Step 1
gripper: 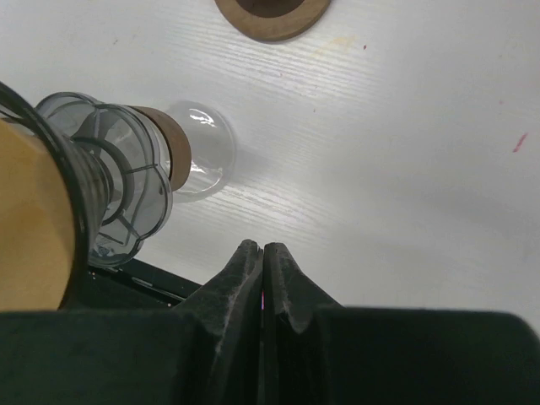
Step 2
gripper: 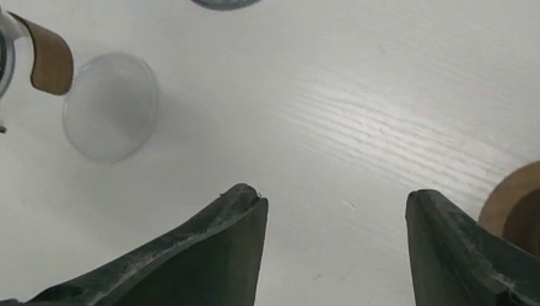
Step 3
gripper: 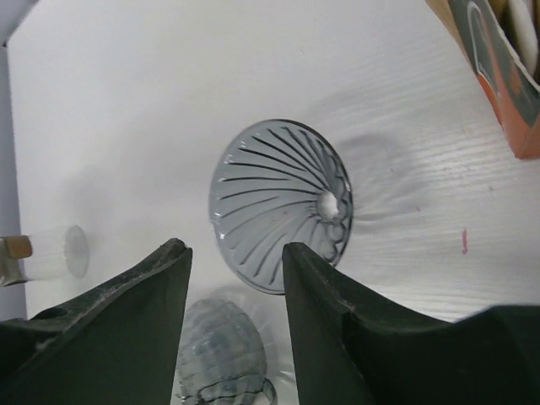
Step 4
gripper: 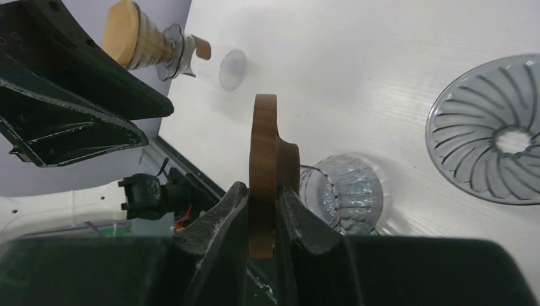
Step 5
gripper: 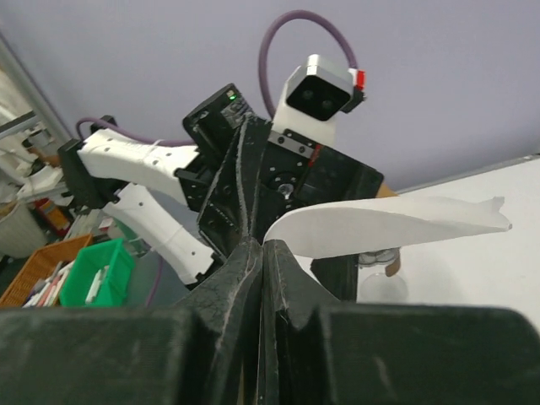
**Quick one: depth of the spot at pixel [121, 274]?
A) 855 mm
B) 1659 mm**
A) 855 mm

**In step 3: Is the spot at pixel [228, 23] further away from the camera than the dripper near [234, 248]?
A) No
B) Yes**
B) Yes

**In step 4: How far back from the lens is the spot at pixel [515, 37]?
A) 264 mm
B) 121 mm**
A) 264 mm

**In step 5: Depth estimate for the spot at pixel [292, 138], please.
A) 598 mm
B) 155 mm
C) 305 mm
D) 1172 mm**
C) 305 mm

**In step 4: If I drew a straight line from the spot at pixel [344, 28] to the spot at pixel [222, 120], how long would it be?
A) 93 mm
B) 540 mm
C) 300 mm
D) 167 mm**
C) 300 mm

